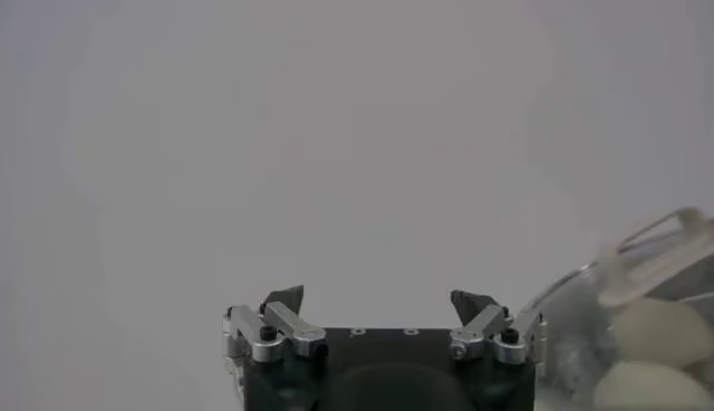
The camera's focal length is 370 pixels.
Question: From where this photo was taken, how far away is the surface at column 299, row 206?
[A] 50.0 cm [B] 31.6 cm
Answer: A

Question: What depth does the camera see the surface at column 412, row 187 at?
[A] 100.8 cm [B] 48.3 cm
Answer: B

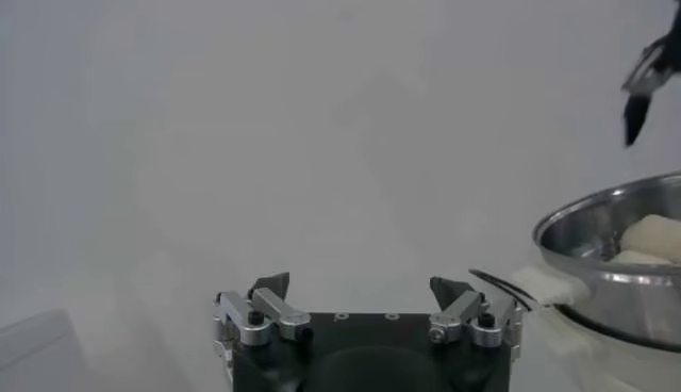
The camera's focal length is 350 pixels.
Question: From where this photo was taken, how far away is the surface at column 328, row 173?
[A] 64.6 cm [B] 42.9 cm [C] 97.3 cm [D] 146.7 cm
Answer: A

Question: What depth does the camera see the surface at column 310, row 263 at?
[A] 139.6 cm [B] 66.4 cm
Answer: B

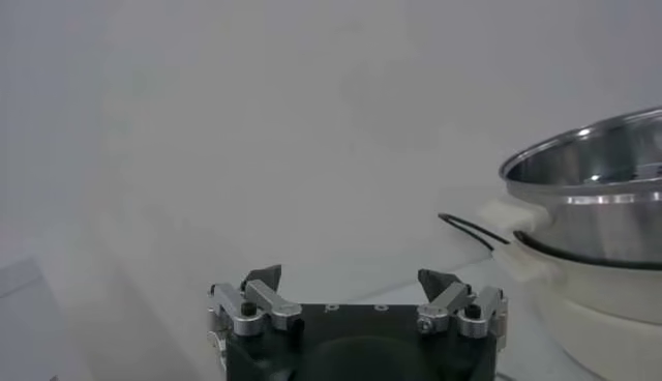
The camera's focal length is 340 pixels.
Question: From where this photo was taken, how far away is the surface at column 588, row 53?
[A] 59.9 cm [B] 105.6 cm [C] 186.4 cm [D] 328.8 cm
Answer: A

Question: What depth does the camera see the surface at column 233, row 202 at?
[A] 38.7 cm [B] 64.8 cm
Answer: B

